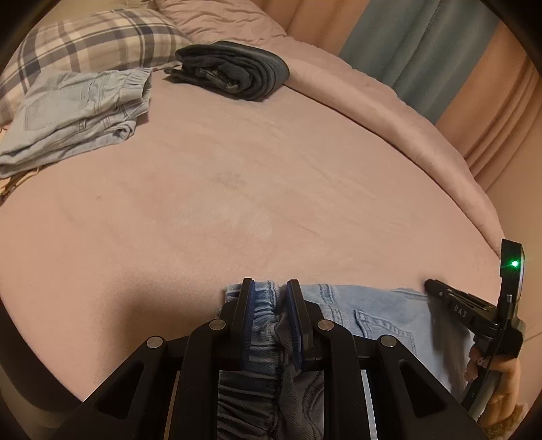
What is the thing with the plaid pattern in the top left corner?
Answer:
It looks like a pillow in a plaid cover.
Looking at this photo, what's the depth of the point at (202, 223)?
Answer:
15.8 centimetres
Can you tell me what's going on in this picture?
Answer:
Black gripper fingers are at a piece of blue denim clothing at the edge of a pinkish bed, where other folded clothes are lying.
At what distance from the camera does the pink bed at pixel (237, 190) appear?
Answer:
19.2 centimetres
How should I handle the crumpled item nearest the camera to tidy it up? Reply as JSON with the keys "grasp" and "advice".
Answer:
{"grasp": "pinch the fabric along its edge", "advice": "lift it gently, lay it flat and smooth out the wrinkles before folding"}
